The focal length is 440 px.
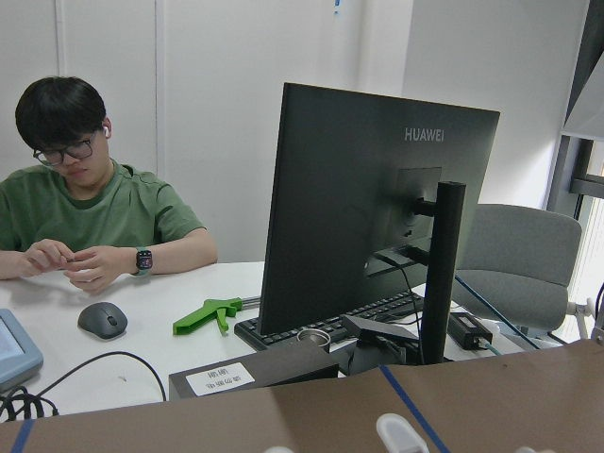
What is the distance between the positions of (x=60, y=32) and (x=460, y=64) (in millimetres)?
1755

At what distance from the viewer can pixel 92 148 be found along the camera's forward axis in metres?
1.042

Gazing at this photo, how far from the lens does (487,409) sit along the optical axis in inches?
19.87

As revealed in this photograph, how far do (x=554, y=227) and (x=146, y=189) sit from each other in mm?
1359

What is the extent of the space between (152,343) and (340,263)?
0.393 metres

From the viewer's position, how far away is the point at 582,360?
62.1 cm

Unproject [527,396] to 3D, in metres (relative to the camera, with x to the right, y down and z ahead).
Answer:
(0.273, 0.210, 0.532)

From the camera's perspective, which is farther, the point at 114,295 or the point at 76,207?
the point at 76,207

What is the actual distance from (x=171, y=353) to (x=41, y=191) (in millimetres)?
664

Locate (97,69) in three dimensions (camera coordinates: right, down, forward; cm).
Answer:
(-95.4, -72.3, 202.3)

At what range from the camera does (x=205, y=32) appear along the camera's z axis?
213.2 cm

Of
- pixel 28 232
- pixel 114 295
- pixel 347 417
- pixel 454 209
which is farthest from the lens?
pixel 28 232

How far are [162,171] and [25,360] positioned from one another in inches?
66.50

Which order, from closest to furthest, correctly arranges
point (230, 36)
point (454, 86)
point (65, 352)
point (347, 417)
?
point (347, 417), point (65, 352), point (454, 86), point (230, 36)

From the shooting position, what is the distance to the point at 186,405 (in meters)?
0.474

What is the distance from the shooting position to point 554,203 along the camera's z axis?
7.242ft

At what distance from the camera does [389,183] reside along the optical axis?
626 mm

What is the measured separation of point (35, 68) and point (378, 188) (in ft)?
6.447

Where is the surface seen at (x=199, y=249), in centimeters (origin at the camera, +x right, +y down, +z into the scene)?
(-27.1, 6.4, 114.0)

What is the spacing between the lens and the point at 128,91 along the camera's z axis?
209.1 centimetres

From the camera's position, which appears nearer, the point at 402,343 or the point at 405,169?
the point at 405,169

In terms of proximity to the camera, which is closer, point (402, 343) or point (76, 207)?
point (402, 343)

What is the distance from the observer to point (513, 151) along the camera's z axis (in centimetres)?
208.6
